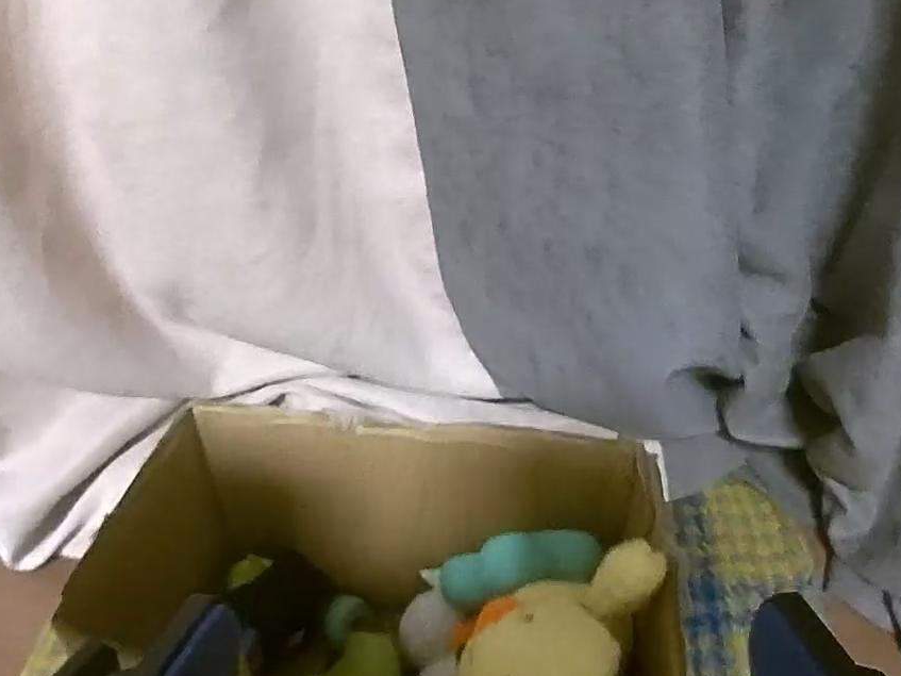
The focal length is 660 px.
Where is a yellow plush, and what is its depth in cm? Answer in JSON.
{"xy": [545, 666], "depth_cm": 19.9}
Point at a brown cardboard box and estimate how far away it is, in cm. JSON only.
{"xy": [373, 503], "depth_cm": 32.9}
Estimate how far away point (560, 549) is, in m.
0.281
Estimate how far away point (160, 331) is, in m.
0.411
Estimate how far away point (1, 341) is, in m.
0.304
